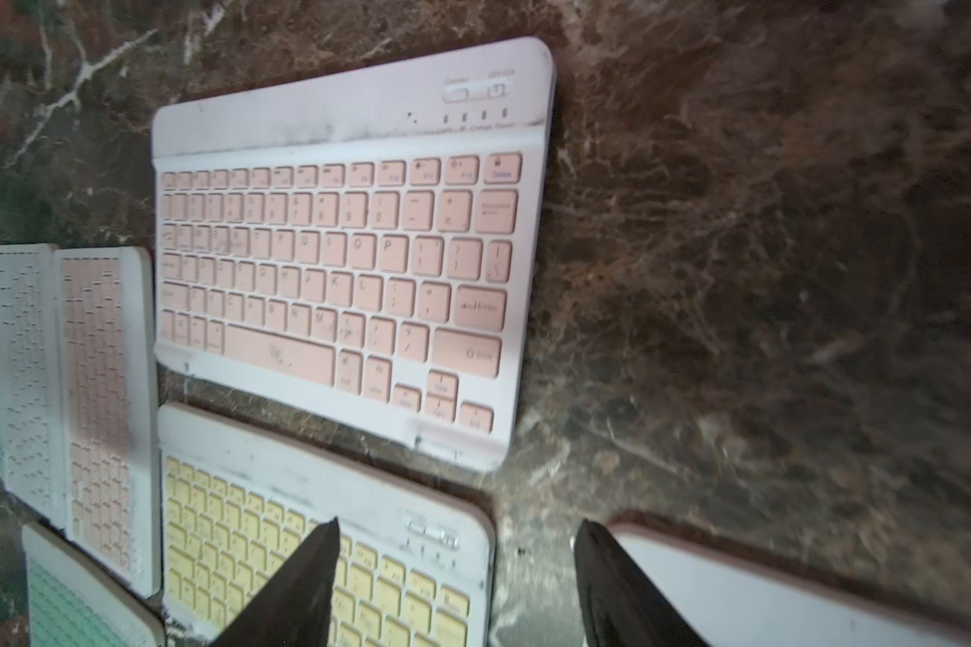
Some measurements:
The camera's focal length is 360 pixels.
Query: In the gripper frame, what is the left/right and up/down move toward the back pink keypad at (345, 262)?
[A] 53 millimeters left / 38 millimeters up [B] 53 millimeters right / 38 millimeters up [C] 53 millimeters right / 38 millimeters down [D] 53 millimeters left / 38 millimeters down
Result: A
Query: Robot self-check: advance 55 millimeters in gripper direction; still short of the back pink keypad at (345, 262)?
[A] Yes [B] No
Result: A
